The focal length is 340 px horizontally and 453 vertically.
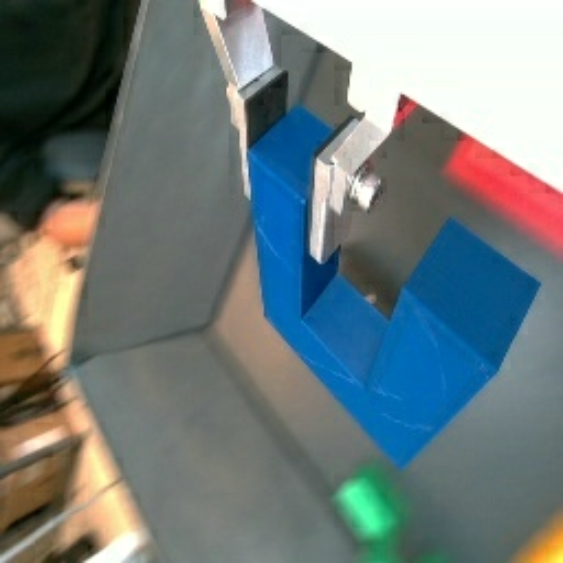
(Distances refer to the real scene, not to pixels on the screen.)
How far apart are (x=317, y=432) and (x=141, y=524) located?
26.0 centimetres

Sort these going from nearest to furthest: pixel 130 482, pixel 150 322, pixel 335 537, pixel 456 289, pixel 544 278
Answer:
pixel 456 289 → pixel 544 278 → pixel 335 537 → pixel 130 482 → pixel 150 322

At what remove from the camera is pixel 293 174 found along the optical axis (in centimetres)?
13.1

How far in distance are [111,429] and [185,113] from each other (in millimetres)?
371

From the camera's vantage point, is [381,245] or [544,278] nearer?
[544,278]

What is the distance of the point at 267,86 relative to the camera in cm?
13.3

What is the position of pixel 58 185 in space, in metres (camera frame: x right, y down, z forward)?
(-0.544, -0.179, 0.851)

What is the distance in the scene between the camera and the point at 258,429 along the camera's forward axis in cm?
51.3

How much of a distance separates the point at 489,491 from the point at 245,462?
0.995 feet

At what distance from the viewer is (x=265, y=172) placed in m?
0.135

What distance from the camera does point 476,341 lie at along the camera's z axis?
100 millimetres

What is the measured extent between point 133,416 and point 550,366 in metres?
0.537

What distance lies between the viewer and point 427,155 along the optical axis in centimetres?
38.5

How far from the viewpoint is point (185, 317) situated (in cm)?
56.8

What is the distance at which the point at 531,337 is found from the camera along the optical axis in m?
0.339

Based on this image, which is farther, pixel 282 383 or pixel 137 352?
pixel 137 352

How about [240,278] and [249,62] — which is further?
[240,278]

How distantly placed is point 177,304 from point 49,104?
1.712 feet

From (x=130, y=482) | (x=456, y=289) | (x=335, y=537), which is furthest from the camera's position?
(x=130, y=482)

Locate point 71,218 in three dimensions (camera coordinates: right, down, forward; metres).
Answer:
(-0.490, -0.113, 0.819)

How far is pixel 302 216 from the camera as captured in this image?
0.130 metres

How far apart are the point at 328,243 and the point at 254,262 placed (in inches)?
15.75

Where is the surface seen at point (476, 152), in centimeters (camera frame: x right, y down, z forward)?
(18.5, -8.9, 31.3)
